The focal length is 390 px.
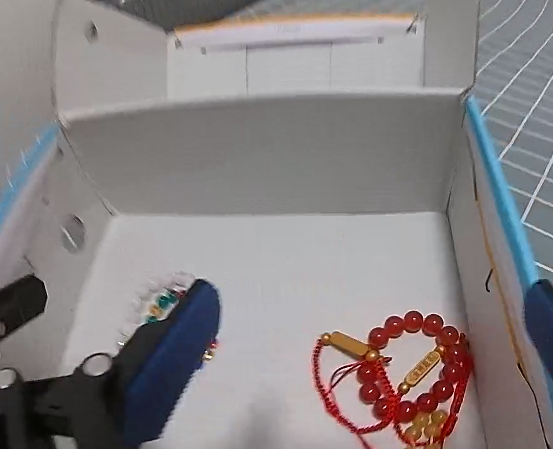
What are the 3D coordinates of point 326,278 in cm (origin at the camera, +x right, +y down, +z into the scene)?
(3.7, 4.1, 29.2)

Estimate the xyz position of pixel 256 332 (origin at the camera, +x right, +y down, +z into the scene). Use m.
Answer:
(-0.017, 0.078, 0.276)

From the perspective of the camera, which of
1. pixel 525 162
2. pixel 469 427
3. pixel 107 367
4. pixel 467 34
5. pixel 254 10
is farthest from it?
pixel 254 10

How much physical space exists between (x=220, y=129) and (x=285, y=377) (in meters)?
0.179

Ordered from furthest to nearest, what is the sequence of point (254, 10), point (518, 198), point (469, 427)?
point (254, 10), point (518, 198), point (469, 427)

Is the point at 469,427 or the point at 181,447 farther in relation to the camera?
the point at 181,447

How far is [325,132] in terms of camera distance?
0.869 feet

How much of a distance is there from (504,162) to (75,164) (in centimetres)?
41.5

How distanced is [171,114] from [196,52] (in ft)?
0.829

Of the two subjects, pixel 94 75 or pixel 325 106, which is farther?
pixel 94 75

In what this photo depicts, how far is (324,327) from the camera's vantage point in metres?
0.266

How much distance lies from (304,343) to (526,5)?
825mm

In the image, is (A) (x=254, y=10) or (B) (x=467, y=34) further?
(A) (x=254, y=10)

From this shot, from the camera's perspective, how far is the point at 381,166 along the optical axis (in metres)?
0.279

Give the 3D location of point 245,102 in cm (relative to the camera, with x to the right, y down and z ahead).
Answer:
(-2.3, -8.2, 25.6)

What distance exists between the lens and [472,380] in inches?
8.46

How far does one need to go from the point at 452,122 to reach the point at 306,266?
0.504ft

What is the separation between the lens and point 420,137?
0.253m

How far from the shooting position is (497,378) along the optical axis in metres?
0.172

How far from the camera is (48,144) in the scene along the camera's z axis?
0.282 meters

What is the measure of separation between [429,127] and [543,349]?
0.639 ft

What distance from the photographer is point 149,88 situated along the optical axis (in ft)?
1.476

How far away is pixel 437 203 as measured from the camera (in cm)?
29.9
